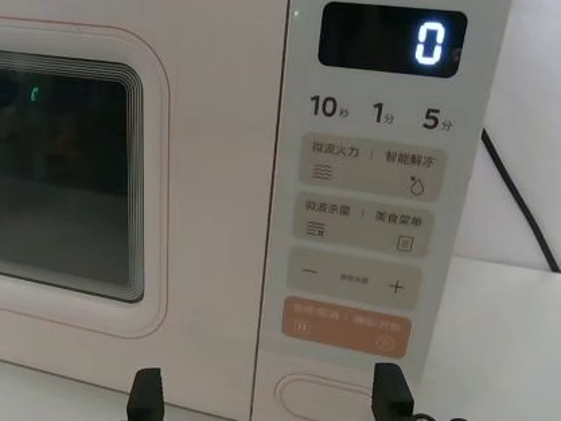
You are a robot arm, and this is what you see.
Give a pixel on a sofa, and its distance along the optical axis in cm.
sofa not visible
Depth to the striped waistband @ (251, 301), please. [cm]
can't see any striped waistband
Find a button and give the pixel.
(331, 400)
